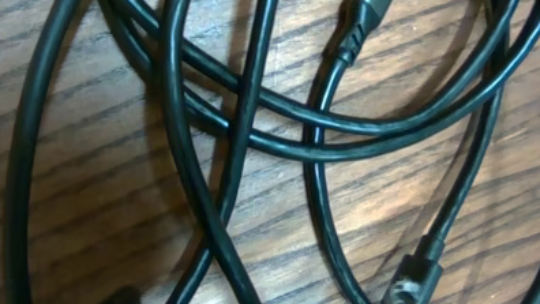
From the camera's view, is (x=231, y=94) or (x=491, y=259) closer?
(x=231, y=94)

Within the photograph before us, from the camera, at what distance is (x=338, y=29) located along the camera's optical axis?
123 millimetres

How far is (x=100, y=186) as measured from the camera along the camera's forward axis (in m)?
0.106

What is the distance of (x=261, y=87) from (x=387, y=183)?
48 mm

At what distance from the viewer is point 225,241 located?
0.342 ft

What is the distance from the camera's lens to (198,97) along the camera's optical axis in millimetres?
109

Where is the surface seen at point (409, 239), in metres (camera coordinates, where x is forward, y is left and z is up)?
(0.133, -0.042, -0.026)

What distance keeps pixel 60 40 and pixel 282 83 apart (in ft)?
0.179

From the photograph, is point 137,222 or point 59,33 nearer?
point 59,33

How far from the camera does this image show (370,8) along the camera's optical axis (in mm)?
116

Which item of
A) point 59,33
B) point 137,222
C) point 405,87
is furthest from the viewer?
point 405,87

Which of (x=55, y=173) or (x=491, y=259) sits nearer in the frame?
(x=55, y=173)

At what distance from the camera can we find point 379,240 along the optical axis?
13.0 centimetres

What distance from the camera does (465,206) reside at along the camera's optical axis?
0.453ft

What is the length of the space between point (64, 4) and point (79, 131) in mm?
30

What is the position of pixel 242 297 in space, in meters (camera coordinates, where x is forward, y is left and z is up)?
(0.107, 0.007, -0.035)

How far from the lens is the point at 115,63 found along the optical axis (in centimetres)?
10.6

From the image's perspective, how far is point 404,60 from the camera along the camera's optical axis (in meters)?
0.129

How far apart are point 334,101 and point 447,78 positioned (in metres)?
0.038

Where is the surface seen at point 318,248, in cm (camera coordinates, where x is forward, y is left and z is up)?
(12.4, -1.4, -2.7)

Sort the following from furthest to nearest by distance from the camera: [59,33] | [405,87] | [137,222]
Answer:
[405,87] > [137,222] > [59,33]

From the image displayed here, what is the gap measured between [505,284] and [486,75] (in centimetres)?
6.8

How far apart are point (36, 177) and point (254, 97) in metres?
0.054
